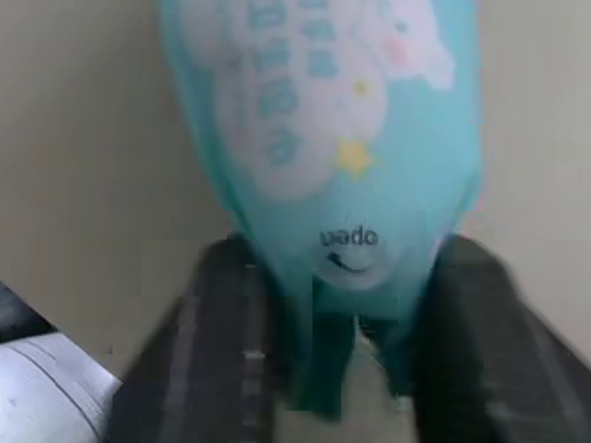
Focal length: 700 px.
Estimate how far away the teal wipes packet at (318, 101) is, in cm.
8.6
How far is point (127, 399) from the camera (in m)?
0.064
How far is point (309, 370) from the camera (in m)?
0.083
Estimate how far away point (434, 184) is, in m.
0.077
